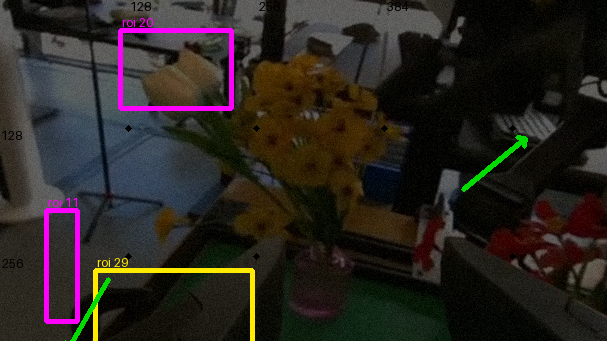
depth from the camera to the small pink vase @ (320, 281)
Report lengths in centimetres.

around 50.3 cm

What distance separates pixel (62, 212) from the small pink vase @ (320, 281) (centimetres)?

around 184.8 cm

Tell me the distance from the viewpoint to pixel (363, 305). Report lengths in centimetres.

around 55.4 cm

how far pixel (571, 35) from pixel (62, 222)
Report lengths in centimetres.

around 204.5 cm

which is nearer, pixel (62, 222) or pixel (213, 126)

pixel (213, 126)

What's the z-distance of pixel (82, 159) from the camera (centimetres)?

around 242.1 cm

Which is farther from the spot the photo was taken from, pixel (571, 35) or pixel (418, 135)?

pixel (418, 135)

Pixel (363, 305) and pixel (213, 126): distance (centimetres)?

around 29.9 cm

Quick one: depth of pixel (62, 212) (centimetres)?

around 202.5 cm

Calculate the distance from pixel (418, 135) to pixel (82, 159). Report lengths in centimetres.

around 205.8 cm

